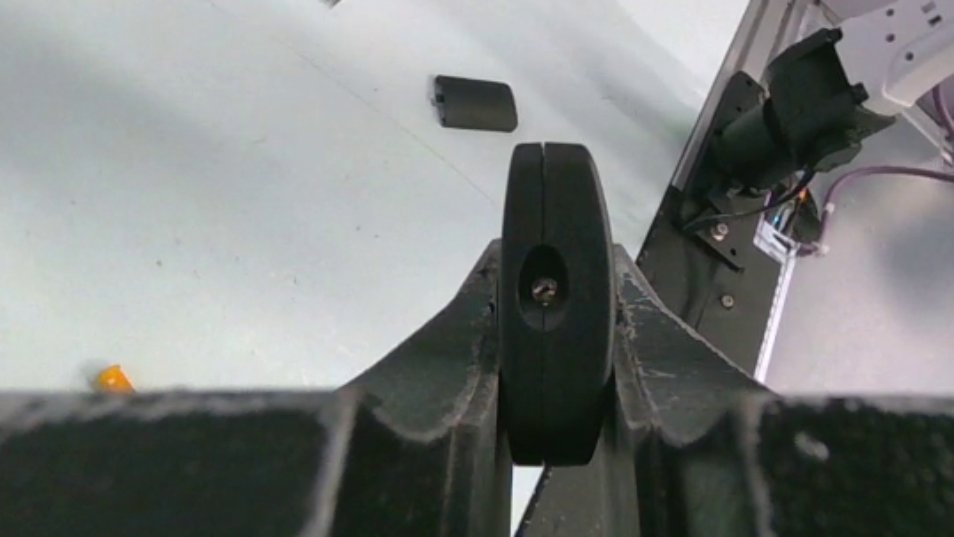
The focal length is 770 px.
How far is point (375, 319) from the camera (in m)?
0.427
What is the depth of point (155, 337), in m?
0.365
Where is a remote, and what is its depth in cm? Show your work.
Pixel: (555, 318)
Edges: (557, 144), (557, 465)
Size in the image = 465 - 144 = 321 px
Physical size: about 3.8 cm
Distance from the camera = focal length * physical size / size in the image = 770 * 3.8 / 321 = 9.1 cm
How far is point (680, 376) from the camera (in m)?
0.082
